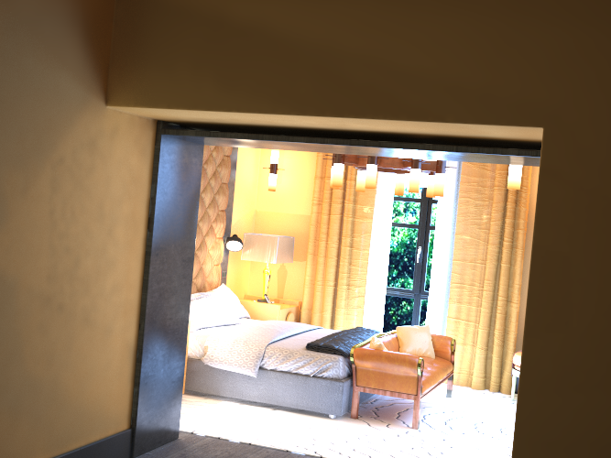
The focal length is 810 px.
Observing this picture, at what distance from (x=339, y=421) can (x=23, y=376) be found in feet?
9.98

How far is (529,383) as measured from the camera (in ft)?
12.8

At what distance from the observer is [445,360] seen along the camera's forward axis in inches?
312

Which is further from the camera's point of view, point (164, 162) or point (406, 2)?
point (164, 162)

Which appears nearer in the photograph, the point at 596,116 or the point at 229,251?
the point at 596,116

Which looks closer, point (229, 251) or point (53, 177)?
point (53, 177)

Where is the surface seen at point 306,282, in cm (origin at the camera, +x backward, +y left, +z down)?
(-924, -1, 61)

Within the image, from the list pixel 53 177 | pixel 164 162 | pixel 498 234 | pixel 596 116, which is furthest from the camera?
pixel 498 234

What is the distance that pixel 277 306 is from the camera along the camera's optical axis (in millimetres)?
8822

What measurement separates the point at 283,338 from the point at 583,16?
4419mm

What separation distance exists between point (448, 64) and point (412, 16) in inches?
12.4

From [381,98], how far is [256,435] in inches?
118

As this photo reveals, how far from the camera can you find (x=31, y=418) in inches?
174

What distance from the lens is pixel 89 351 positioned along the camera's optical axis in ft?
15.9

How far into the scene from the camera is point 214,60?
14.9 ft

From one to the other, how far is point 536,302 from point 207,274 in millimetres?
5133

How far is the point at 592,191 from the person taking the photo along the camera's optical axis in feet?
12.5

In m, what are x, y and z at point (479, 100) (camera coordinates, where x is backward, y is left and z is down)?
(-4.01, -0.87, -0.64)

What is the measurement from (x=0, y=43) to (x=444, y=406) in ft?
17.1

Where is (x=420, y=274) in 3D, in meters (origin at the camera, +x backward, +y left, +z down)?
(-9.20, -1.32, 0.52)

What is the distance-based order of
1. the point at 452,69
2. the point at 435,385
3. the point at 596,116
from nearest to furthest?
the point at 596,116 < the point at 452,69 < the point at 435,385

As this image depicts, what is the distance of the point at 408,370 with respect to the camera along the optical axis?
6.62m

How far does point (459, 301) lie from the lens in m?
8.67
